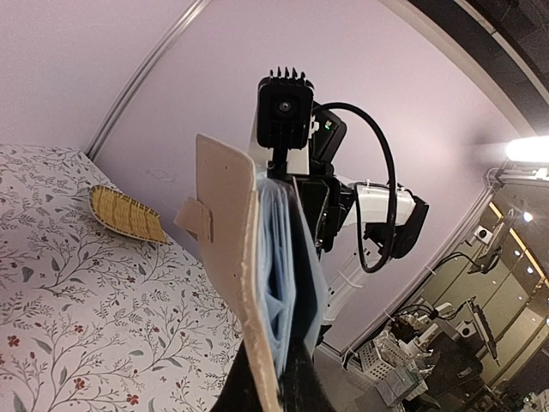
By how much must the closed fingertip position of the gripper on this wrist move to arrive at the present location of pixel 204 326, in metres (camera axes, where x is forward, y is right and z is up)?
(0.447, -0.135, -0.199)

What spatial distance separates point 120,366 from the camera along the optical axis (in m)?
0.324

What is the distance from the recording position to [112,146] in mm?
816

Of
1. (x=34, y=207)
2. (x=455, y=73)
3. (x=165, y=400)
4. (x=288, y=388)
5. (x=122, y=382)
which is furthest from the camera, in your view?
(x=455, y=73)

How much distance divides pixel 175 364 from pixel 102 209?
38.5cm

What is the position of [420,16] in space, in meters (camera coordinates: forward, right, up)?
(1.689, 1.114, 1.382)

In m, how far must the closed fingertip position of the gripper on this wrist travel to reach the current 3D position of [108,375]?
0.343

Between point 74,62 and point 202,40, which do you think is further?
point 202,40

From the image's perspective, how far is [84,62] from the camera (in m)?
0.558

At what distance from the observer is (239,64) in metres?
0.758

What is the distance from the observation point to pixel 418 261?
30.43 inches

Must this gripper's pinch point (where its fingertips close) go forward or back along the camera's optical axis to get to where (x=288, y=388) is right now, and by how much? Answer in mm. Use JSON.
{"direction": "back", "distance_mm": 33}

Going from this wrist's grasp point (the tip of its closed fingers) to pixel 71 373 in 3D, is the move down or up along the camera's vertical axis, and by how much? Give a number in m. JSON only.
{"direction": "down", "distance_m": 0.159}

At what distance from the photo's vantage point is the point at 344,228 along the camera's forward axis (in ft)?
2.553

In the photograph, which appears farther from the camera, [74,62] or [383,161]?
[383,161]

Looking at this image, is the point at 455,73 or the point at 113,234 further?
the point at 455,73

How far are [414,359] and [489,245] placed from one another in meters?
0.402

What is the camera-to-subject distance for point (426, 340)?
1.173 meters

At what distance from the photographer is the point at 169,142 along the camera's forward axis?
79.7 centimetres

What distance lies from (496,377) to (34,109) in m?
4.543

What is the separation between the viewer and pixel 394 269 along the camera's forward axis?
781 mm

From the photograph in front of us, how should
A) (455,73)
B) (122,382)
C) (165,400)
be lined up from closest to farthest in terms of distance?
1. (122,382)
2. (165,400)
3. (455,73)

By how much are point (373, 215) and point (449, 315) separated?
0.595 meters

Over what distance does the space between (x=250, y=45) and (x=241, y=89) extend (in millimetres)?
136

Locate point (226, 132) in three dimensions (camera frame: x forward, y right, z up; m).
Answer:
(0.781, -0.123, 0.189)

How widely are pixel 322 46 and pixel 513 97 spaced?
1983mm

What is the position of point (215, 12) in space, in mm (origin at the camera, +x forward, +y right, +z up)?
(748, -170, 572)
